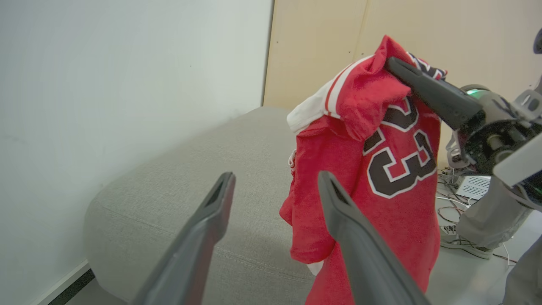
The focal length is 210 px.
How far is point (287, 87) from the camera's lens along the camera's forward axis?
4.445 feet

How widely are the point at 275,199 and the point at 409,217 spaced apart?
0.874 ft

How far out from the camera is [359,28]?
109.7 centimetres

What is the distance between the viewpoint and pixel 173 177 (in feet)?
1.49

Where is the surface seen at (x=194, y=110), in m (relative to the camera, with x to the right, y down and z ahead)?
(-0.314, -0.209, 0.841)

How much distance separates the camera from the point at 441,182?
1277 millimetres

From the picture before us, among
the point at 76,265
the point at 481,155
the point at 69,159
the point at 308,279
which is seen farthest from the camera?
the point at 76,265

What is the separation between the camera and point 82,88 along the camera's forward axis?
1.458ft

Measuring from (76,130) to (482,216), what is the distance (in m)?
1.27

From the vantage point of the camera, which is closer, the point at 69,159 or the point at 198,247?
the point at 198,247

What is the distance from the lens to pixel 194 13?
0.69 metres

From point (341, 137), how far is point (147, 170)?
45.4 cm

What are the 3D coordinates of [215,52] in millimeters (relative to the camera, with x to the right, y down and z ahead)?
(-234, -458, 857)

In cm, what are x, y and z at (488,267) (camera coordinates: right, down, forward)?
(85.3, 41.8, 75.3)

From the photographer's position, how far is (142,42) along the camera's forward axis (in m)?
0.55

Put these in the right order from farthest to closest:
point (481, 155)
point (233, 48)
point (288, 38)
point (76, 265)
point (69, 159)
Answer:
point (288, 38) → point (233, 48) → point (76, 265) → point (69, 159) → point (481, 155)

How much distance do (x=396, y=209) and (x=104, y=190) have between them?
0.52 m

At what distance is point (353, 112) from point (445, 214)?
4.056ft

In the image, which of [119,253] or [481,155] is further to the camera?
[119,253]

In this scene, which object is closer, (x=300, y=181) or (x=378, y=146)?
(x=378, y=146)

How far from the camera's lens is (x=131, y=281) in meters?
0.39

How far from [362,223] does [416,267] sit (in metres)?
0.18

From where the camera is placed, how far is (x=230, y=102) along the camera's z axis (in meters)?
1.11
